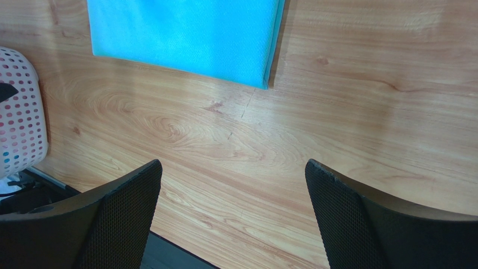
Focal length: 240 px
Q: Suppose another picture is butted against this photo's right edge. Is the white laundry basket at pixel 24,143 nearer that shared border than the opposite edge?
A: no
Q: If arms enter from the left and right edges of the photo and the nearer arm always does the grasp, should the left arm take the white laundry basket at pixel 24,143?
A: yes
